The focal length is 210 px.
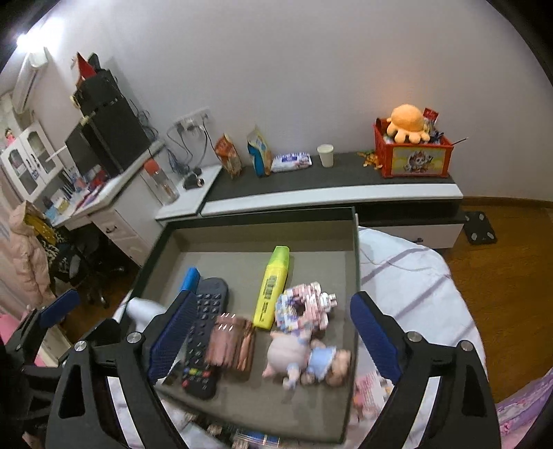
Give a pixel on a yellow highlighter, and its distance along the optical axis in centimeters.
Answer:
[273,286], 23.5 centimeters

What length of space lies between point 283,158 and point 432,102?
32.43 inches

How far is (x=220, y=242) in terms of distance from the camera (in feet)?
1.032

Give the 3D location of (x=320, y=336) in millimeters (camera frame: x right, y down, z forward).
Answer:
(49, 102, 197)

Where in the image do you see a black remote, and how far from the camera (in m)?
(204, 332), 0.218 m

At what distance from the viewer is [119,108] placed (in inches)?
29.20

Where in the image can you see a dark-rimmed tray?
[356,276]

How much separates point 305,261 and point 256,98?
89.2cm

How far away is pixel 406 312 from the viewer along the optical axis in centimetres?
18.2

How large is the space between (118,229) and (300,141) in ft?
3.387

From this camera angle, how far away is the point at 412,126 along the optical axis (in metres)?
0.609

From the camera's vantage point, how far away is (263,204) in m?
0.868

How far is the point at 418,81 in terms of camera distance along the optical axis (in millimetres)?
582

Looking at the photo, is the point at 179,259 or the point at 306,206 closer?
the point at 179,259

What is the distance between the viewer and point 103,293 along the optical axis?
142.2 centimetres

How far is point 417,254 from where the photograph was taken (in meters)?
0.223

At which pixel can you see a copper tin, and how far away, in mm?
(233,344), 177 mm

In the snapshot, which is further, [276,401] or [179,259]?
[179,259]

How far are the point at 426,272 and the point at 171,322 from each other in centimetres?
25.5

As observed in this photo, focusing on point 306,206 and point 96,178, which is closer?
point 306,206

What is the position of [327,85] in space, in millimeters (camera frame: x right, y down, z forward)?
(236, -656, 733)
